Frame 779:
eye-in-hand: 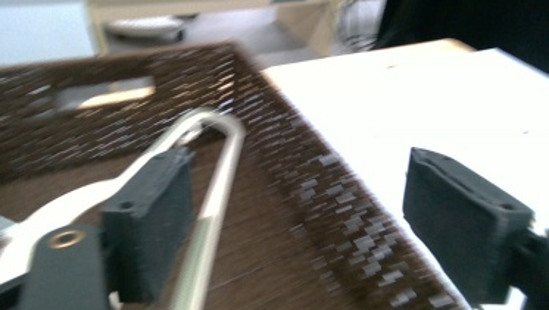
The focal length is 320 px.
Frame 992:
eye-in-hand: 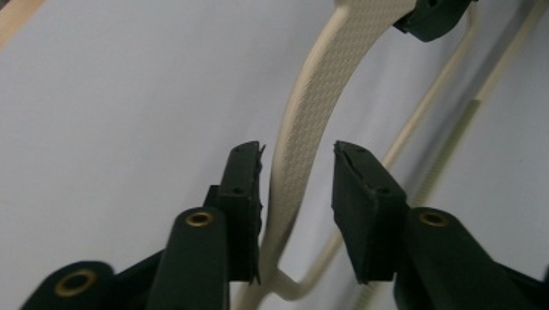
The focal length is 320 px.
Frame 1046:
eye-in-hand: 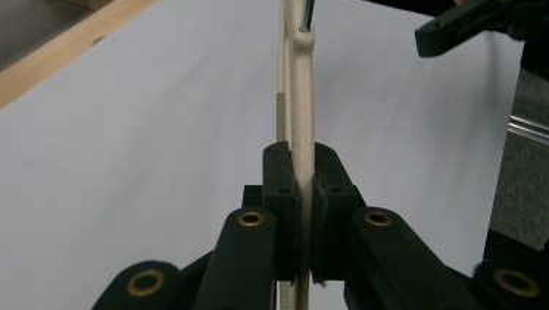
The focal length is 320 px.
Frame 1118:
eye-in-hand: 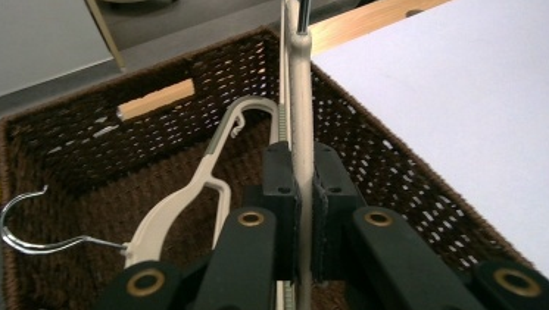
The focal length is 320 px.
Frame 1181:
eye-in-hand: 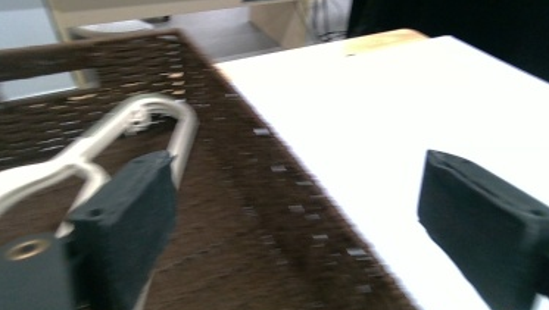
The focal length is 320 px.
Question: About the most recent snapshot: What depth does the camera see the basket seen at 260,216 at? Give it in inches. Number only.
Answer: 11.1

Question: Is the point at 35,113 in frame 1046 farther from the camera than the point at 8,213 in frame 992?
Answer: Yes

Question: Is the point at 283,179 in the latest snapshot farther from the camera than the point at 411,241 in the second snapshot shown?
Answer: Yes

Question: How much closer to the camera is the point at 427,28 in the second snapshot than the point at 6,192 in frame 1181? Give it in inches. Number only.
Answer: 3.1

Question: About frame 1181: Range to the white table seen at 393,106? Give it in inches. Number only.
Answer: 19.0

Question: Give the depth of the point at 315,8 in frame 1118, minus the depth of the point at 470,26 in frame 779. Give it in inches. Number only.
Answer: 17.0

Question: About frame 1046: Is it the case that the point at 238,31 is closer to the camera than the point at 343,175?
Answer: No

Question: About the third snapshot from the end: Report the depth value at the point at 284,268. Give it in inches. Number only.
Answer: 3.2

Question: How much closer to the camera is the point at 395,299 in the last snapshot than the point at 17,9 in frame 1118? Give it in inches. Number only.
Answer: 35.0

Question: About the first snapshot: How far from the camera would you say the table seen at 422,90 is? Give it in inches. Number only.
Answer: 21.0

